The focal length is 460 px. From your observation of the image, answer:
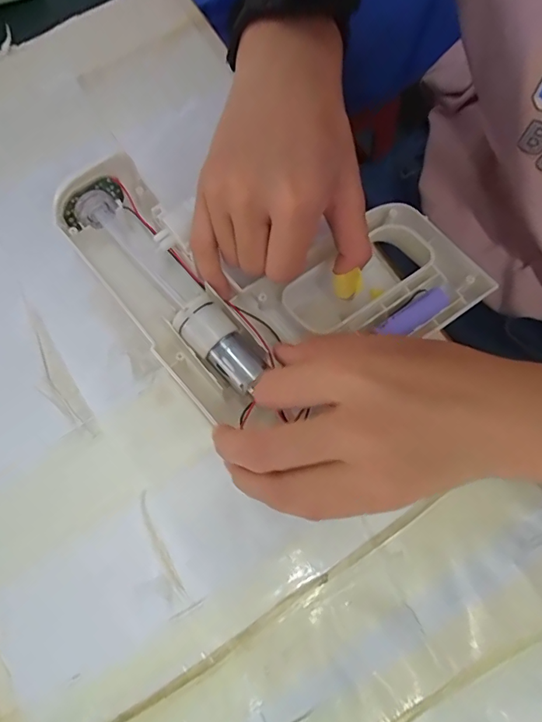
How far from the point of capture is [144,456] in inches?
10.39

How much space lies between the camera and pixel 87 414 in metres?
0.27

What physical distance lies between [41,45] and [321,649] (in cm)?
45.3

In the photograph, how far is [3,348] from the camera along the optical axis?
0.929ft

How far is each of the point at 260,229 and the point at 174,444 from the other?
0.13 metres

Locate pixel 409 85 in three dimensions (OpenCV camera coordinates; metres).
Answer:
(0.182, -0.362, 0.617)

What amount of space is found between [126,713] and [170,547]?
0.08 m

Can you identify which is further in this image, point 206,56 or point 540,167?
point 206,56

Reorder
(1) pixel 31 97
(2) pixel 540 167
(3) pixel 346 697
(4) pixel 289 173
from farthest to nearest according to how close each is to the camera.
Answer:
(1) pixel 31 97 → (2) pixel 540 167 → (3) pixel 346 697 → (4) pixel 289 173

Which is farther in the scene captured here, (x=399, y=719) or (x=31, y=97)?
(x=31, y=97)

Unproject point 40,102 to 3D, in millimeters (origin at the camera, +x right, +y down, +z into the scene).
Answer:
(-169, -189, 337)

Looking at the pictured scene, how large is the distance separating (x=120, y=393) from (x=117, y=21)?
29.2cm

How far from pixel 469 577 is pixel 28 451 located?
25.9cm

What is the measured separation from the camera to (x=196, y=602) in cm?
24.4

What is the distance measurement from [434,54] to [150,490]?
2.090 ft

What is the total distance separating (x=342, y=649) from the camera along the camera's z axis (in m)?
0.24

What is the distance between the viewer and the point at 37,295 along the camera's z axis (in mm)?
294

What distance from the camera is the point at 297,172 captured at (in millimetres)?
210

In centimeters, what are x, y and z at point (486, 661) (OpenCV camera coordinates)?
(11.2, 15.7, 23.7)

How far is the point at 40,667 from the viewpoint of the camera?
0.760 ft

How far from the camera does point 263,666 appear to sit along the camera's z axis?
234 mm

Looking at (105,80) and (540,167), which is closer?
(540,167)

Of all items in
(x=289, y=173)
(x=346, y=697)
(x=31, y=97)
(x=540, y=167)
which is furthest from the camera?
(x=31, y=97)
